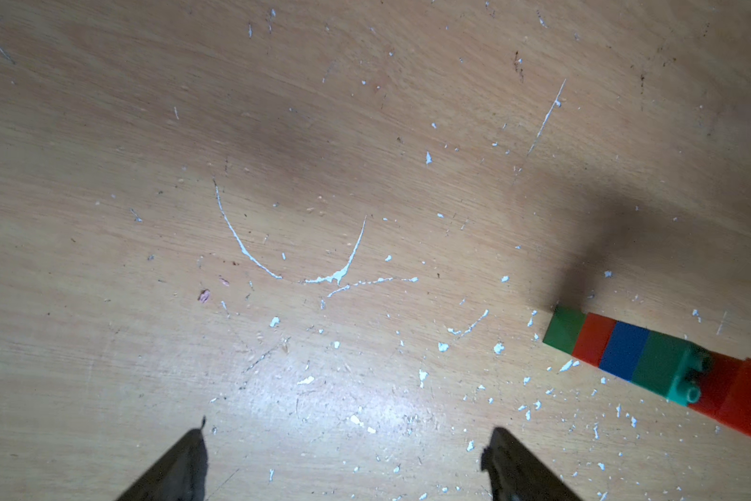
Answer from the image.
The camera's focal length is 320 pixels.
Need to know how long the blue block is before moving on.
3.1 cm.
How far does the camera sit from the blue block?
19.7 cm.
